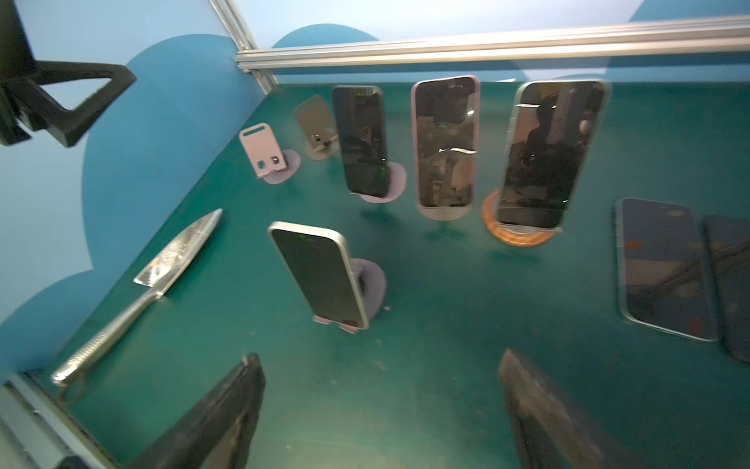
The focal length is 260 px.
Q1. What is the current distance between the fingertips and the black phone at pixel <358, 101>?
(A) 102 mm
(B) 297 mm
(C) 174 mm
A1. B

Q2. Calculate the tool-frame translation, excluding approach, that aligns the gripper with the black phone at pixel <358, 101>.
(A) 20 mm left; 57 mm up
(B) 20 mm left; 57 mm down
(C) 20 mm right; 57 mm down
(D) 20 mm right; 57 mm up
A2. A

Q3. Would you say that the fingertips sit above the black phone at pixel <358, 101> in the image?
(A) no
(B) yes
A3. A

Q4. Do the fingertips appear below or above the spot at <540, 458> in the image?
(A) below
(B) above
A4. B

